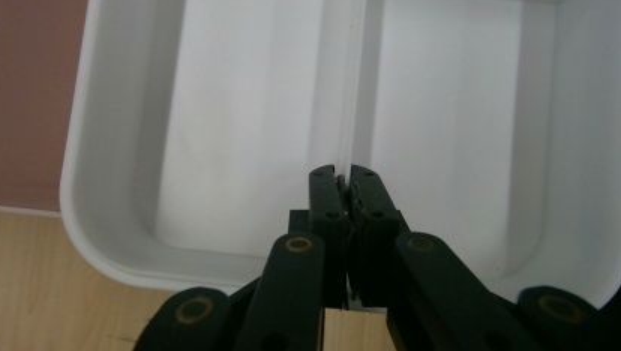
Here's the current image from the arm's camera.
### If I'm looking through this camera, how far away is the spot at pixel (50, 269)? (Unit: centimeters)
29.0

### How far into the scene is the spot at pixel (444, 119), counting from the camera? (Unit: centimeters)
20.6

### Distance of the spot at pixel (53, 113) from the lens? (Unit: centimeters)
24.9

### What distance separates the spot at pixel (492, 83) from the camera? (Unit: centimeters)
20.6

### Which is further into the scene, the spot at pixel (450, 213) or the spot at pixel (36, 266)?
spot at pixel (36, 266)

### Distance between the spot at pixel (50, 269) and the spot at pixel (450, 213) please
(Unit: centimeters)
33.9

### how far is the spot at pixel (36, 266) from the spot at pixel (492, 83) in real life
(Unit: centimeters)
40.0

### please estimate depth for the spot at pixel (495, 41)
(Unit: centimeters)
20.8

